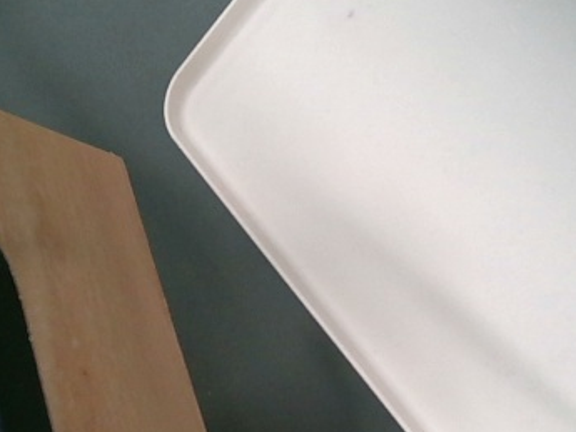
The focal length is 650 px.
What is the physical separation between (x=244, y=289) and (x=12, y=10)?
12.53 inches

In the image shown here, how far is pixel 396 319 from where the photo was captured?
356 mm

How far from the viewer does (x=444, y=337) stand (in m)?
0.342

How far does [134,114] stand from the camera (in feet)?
1.537

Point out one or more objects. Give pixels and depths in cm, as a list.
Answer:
- handle [5, 431]: 11.7 cm

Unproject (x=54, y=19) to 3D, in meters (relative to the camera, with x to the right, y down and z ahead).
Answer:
(-0.180, -0.151, 0.519)

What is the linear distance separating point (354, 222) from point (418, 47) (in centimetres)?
10.6

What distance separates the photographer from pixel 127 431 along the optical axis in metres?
0.231

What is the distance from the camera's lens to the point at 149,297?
294 mm

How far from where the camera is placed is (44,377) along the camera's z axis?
0.702 feet

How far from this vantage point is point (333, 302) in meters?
0.376

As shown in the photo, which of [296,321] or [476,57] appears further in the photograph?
[296,321]

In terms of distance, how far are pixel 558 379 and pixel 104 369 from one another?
0.718 feet

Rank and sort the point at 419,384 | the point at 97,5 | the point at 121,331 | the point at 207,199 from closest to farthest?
the point at 121,331 < the point at 419,384 < the point at 207,199 < the point at 97,5

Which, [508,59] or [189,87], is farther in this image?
[189,87]

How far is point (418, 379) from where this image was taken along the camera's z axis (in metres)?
0.345

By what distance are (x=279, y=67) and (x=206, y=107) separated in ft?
0.190

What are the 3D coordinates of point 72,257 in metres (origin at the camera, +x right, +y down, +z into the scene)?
(-0.087, 0.017, 0.263)
